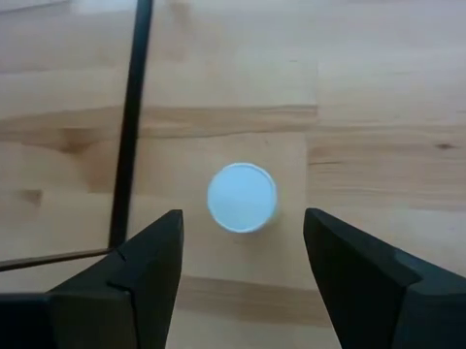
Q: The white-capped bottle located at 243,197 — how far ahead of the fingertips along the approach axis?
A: 0.5 in
